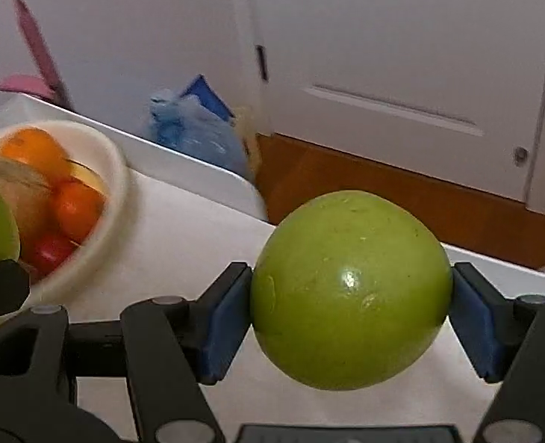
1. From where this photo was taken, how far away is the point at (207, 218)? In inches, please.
It's roughly 15.3in from the lens.
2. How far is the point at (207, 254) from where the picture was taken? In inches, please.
About 14.5in from the camera.
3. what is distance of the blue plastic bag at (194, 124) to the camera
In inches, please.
Depth: 41.9in.
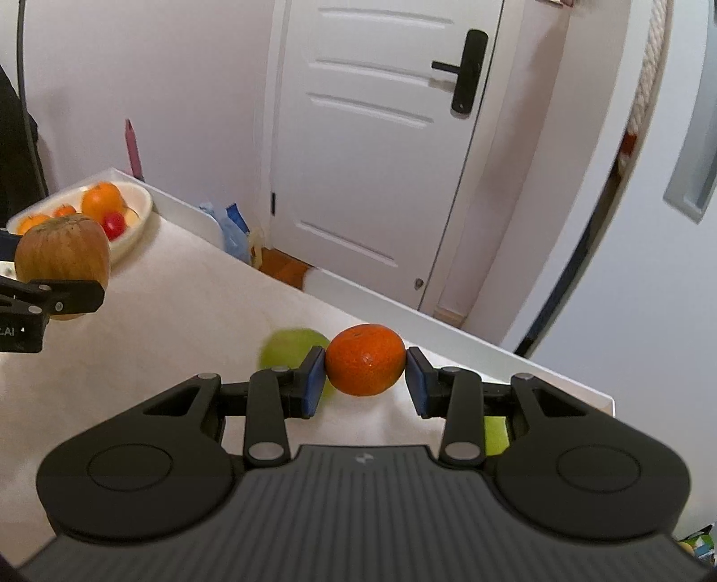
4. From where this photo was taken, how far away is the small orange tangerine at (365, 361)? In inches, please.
It's roughly 4.9in from the lens.
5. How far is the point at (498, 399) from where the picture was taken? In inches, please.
About 3.5in from the camera.
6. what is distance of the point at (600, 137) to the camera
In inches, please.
Depth: 7.1in.
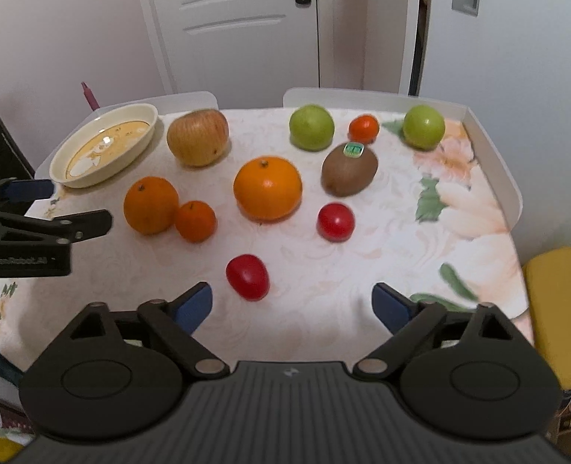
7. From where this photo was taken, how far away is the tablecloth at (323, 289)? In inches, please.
It's roughly 8.3in from the lens.
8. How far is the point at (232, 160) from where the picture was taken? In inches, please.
About 12.6in from the camera.
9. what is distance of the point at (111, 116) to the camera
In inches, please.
Depth: 15.8in.
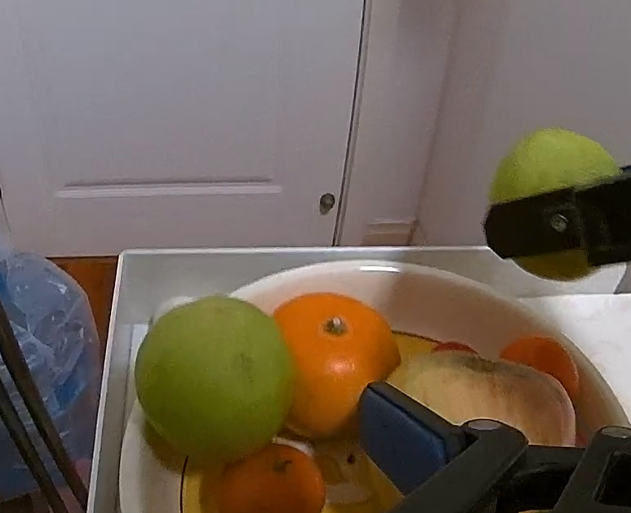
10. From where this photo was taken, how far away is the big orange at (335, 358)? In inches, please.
It's roughly 8.7in from the lens.
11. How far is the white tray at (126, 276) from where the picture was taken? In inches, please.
About 10.0in from the camera.
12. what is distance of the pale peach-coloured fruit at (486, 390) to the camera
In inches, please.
Depth: 7.4in.
